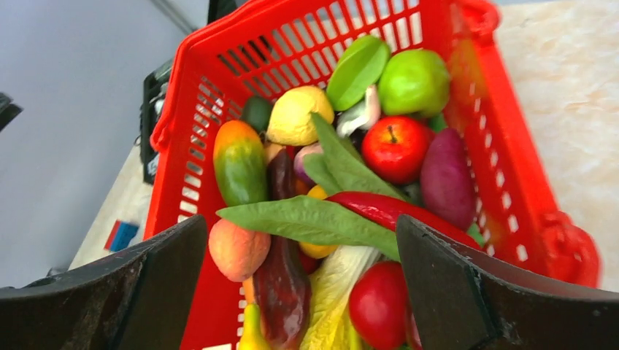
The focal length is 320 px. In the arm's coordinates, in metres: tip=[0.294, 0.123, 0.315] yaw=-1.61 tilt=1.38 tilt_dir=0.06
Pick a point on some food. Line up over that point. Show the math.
Food: pixel (396, 141)
Spot straight below the gripper: (387, 281)
Error right in the picture ≈ 0.029 m
Error up in the picture ≈ 0.138 m
Picture right, in the arm's axes = (cos(yaw), sin(yaw)) = (cos(-1.61), sin(-1.61)) = (-0.039, -0.999)
Picture up, in the arm's axes = (-sin(yaw), cos(yaw)) = (0.999, -0.039)
Move = error right × picture right + error up × picture up = 0.029 × (-0.039, -0.999) + 0.138 × (0.999, -0.039) = (0.137, -0.034) m
New position = tip + move = (0.294, 0.123) + (0.137, -0.034) = (0.431, 0.089) m
Distance to move = √(0.137² + (-0.034)²) = 0.141 m
Lined up to begin with (within 0.02 m)? 0.141 ≥ 0.02, so no
